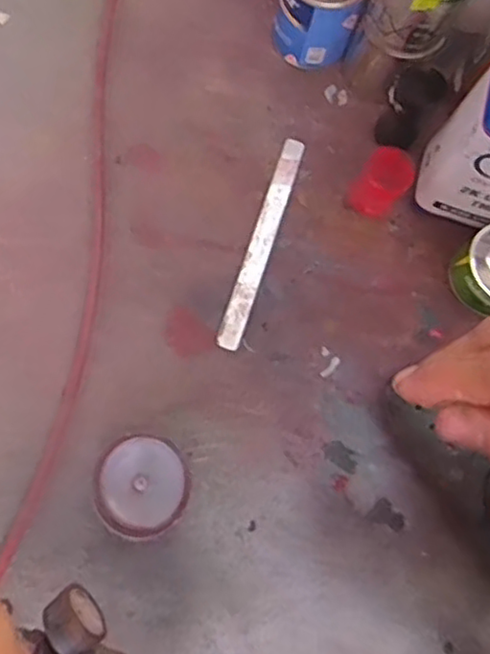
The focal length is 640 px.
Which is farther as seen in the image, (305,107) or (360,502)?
(305,107)

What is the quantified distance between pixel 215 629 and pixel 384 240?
477mm

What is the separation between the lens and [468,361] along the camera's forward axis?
0.262 metres

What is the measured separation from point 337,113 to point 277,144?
0.300 feet

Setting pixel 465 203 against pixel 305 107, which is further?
pixel 305 107

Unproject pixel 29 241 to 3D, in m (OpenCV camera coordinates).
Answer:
(-0.269, -0.108, 0.770)

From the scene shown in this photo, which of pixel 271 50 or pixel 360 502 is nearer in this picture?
pixel 360 502

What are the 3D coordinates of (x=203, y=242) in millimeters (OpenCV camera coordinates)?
(-53, -108, 789)

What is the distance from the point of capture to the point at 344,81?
0.844 meters

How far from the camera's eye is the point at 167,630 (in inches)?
28.26

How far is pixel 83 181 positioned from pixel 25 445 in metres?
0.323

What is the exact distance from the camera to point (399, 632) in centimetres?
75.0

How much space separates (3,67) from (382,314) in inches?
23.42

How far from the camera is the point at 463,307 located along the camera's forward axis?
2.656ft

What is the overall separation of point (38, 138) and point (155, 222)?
19.6cm

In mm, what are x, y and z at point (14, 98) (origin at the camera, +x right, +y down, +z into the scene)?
(-309, -306, 800)

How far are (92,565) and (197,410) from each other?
193 mm

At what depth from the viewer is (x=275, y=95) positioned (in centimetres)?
83.9

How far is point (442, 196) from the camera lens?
2.494 feet

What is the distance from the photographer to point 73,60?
0.810 metres

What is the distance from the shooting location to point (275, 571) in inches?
29.19
